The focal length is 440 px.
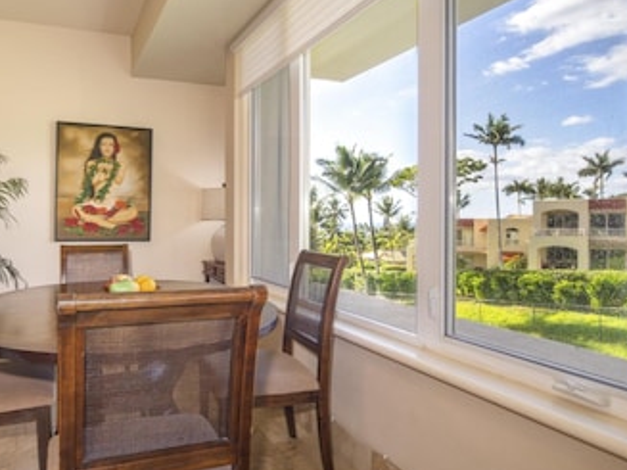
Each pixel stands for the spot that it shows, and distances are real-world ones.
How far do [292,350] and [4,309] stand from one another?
1406mm

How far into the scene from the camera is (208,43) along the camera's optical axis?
317 cm

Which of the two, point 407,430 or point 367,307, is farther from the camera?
point 367,307

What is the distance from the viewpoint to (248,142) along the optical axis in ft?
10.6

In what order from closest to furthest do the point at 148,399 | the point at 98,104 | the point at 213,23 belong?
the point at 148,399
the point at 213,23
the point at 98,104

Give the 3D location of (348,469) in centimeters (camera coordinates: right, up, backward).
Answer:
(12, -104, -206)

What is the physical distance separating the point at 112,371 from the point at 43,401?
816mm

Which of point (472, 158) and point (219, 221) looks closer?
point (472, 158)

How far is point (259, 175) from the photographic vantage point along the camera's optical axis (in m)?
3.19

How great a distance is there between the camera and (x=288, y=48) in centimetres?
255

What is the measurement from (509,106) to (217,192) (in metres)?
2.50

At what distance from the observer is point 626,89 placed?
132 cm

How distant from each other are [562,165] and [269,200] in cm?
192

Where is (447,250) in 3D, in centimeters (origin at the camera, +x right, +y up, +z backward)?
(45, -6, -179)

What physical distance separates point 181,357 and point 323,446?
3.92ft

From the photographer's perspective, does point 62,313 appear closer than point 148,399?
Yes

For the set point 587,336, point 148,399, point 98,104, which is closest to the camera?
point 148,399

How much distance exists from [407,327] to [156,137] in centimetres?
291

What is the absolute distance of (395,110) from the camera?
210cm

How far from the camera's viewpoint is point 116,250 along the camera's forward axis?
2.75 meters

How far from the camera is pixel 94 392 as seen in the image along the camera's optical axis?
0.85 metres

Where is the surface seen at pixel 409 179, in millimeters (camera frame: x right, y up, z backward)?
(363, 236, -2014)

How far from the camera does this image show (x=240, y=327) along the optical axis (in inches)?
39.1
